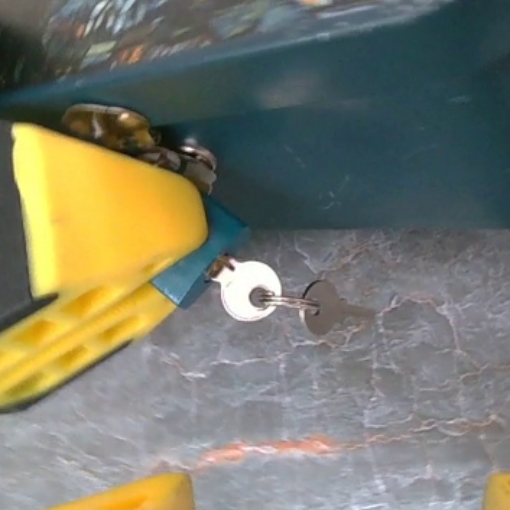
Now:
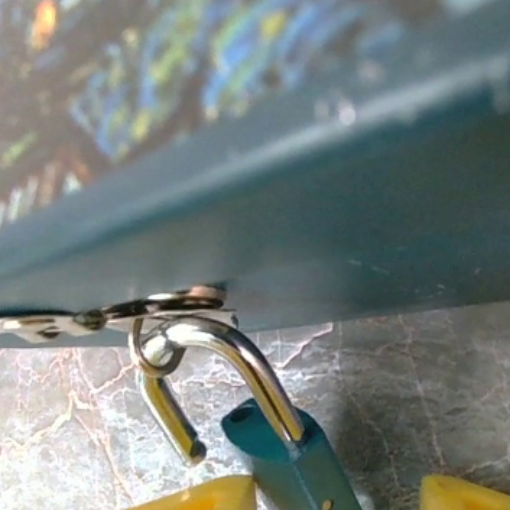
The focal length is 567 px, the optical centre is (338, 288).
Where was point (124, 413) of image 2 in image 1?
hidden
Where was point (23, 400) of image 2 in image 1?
hidden
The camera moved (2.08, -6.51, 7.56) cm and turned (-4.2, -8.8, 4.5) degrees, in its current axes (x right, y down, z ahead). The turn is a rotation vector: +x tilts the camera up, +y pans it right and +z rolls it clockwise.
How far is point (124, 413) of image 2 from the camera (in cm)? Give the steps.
In image 1: hidden, so can't triangulate
Depth by eye ~ 15.6 cm
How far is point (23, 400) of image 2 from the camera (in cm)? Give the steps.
In image 1: hidden, so can't triangulate
Depth by eye ~ 19.5 cm
